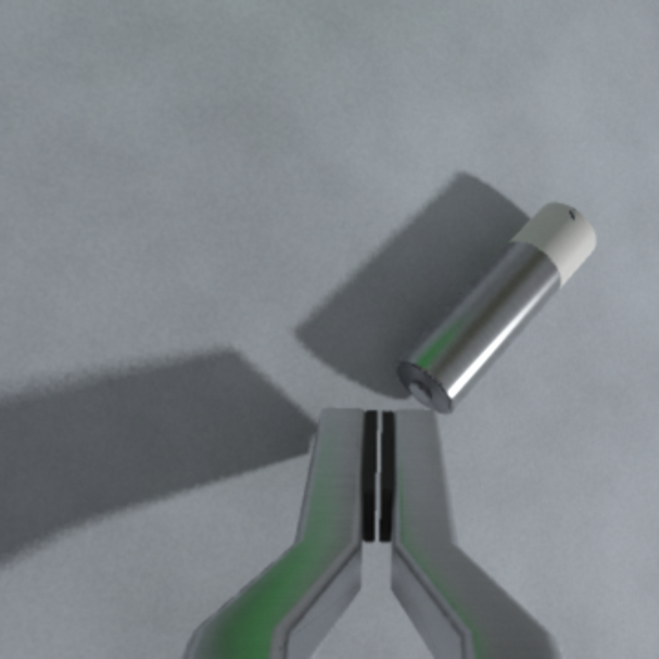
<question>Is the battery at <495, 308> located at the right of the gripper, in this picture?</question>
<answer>yep</answer>
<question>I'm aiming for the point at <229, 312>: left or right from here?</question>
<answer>left</answer>
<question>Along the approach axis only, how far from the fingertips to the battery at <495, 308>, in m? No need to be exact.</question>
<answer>roughly 0.02 meters</answer>
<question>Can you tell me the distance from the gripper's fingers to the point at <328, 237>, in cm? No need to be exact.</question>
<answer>roughly 4 centimeters</answer>
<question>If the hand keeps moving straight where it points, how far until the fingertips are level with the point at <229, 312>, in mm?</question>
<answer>roughly 13 millimeters</answer>
